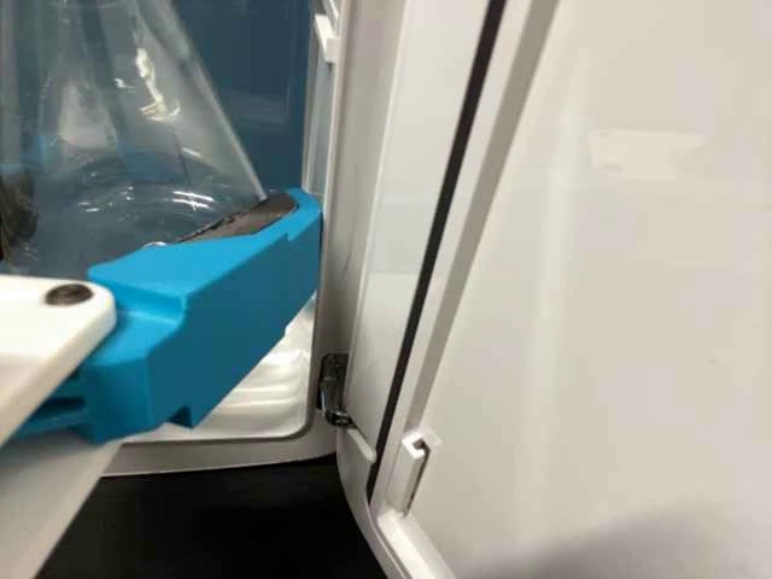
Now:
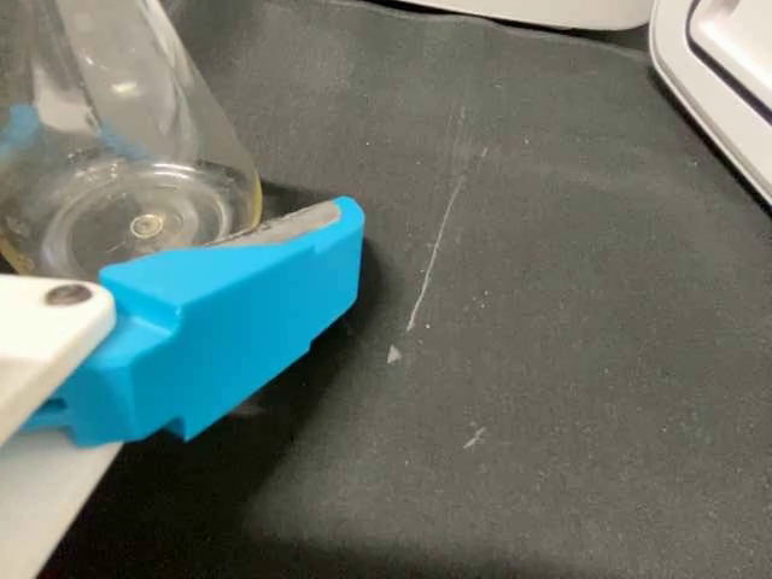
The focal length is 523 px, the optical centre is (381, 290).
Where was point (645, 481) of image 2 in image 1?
out of view
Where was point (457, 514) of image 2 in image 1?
out of view
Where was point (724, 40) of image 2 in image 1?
[404, 539]
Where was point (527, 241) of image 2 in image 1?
out of view
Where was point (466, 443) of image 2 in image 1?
out of view
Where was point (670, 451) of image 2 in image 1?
out of view
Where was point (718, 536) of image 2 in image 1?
out of view
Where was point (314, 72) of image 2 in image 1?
out of view
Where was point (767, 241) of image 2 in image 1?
out of view
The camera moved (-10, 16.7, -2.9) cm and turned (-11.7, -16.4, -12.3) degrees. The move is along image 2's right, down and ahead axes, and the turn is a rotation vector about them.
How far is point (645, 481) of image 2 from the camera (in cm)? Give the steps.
Match in image 1: out of view, so can't triangulate
Depth: about 15.3 cm
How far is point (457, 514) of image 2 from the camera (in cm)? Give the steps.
Match in image 1: out of view, so can't triangulate
Depth: about 14.3 cm
